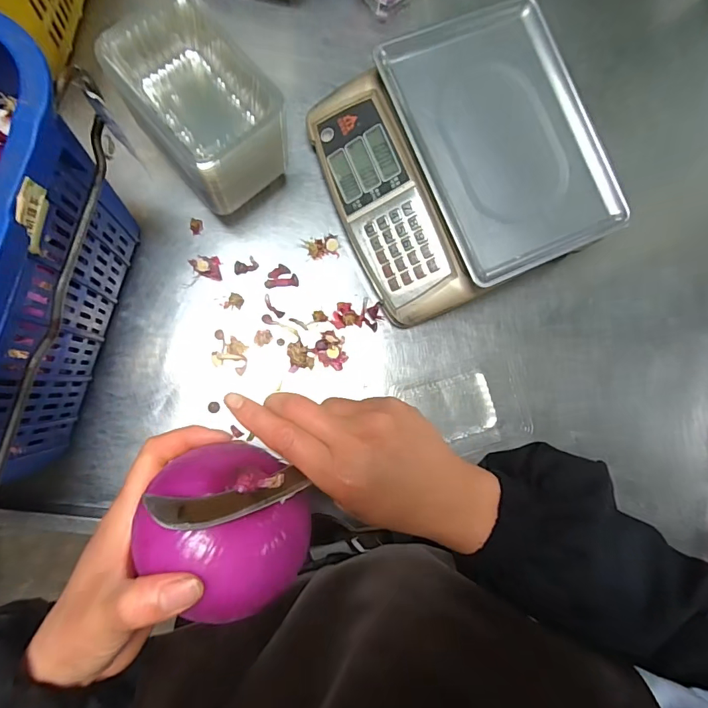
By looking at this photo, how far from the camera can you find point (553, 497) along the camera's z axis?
28.2 centimetres

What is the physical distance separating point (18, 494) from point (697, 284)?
1015 mm

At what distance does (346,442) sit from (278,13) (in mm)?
699

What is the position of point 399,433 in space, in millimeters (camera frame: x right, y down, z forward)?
(28, 48, 262)

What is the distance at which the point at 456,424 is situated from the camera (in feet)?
2.085

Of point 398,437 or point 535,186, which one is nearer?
point 398,437

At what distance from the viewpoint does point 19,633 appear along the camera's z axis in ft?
0.763

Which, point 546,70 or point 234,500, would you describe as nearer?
point 234,500

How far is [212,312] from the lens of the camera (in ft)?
1.965

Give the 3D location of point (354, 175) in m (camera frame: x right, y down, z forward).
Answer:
(0.001, -0.248, 0.597)

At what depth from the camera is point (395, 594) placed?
268 millimetres

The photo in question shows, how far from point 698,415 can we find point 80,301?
2.905 ft

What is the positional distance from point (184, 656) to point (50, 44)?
702mm

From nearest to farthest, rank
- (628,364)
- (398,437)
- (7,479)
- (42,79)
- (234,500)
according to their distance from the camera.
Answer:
(234,500)
(398,437)
(42,79)
(7,479)
(628,364)

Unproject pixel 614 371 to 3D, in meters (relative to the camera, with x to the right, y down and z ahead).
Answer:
(0.405, 0.027, 0.676)

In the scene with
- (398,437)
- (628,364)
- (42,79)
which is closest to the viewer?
(398,437)

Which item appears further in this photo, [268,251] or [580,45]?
[580,45]

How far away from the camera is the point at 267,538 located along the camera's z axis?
22.7 cm

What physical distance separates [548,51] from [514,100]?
8.0cm

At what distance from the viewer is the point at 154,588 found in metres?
0.196

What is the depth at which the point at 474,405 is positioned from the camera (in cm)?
64.0

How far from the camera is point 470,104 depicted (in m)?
0.559

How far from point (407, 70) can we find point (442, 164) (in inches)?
4.77
